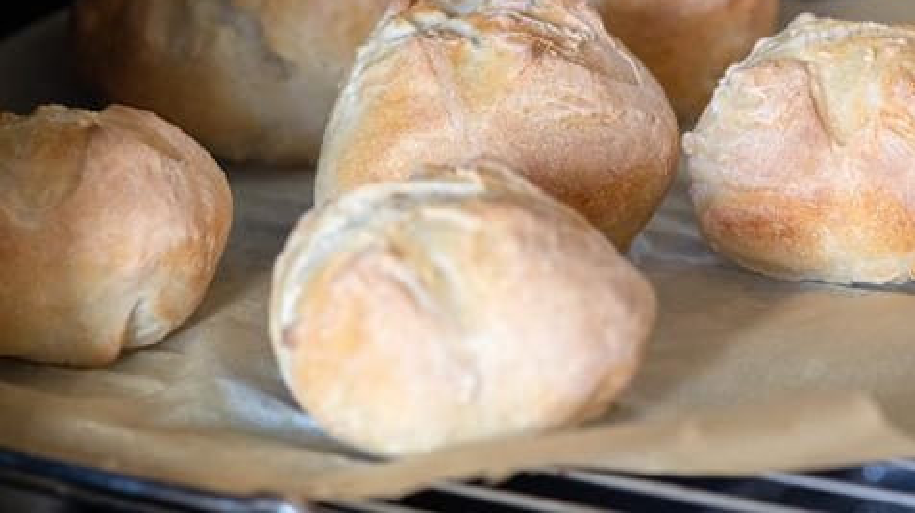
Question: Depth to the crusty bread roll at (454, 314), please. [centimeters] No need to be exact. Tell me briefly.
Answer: Depth: 69 cm.

